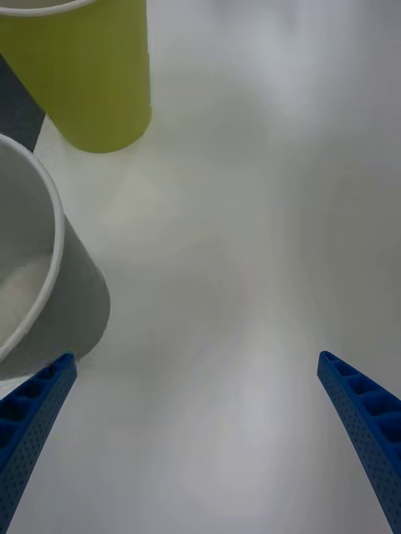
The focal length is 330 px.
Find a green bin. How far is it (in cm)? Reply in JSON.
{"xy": [93, 73], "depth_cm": 36.4}
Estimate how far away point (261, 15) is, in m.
0.612
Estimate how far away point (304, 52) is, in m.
0.586
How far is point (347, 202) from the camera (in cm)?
49.6
